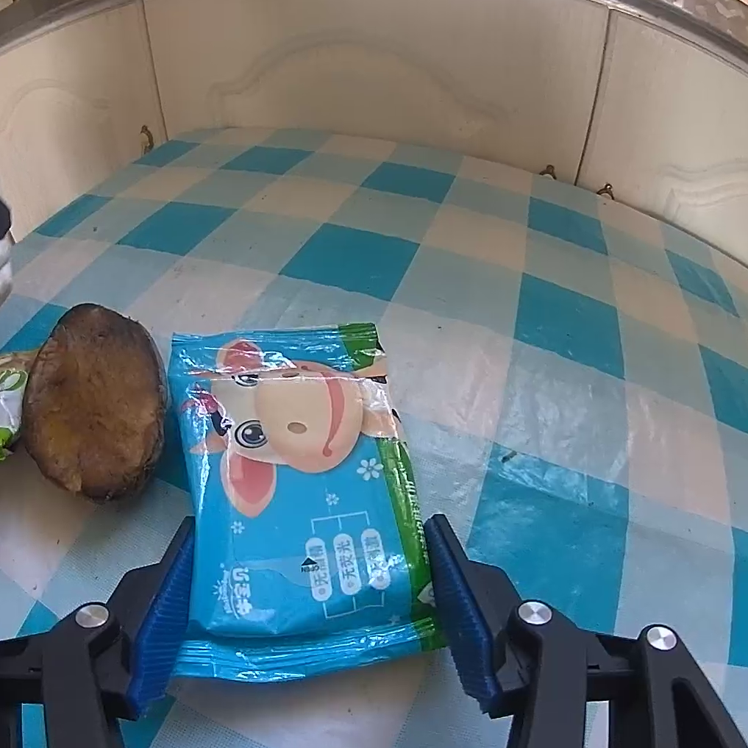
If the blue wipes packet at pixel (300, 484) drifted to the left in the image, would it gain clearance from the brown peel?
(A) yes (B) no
B
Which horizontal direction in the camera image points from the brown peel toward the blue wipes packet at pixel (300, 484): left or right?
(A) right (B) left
A
